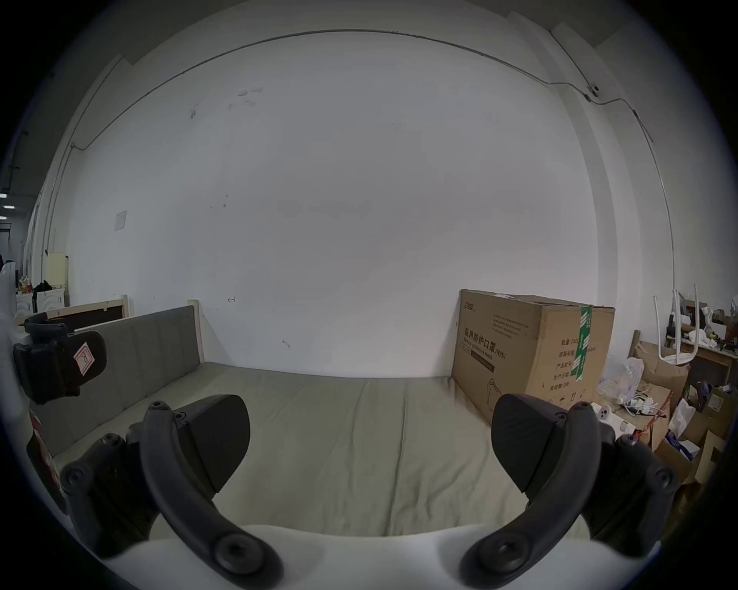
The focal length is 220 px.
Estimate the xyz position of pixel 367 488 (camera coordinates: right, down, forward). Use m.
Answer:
(-0.005, 0.500, 0.421)

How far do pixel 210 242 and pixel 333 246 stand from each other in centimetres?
74.4

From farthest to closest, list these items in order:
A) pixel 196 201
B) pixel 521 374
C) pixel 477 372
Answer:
pixel 196 201, pixel 477 372, pixel 521 374

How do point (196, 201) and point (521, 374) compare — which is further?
point (196, 201)

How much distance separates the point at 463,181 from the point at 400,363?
1071 millimetres

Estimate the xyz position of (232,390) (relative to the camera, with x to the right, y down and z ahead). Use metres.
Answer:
(-0.633, 0.442, 0.824)

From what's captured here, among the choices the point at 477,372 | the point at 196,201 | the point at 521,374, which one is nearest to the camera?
the point at 521,374

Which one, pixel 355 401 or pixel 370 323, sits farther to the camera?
pixel 370 323

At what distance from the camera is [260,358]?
109.9cm

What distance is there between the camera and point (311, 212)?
3.427 ft

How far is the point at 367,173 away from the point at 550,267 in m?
1.28

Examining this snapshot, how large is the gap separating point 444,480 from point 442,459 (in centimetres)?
8.7

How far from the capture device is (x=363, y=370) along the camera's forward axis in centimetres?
112.4

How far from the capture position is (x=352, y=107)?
98.5 cm

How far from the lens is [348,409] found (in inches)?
31.79

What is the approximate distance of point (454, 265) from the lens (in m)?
1.09

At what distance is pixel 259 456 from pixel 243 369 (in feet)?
2.31

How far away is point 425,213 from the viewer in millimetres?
1060

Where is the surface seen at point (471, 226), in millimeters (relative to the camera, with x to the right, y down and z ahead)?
(558, -376, 1070)

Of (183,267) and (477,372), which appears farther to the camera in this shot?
(183,267)

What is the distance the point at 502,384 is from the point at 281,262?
1.14 metres

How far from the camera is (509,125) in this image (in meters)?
0.98

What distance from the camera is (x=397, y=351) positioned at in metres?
1.12
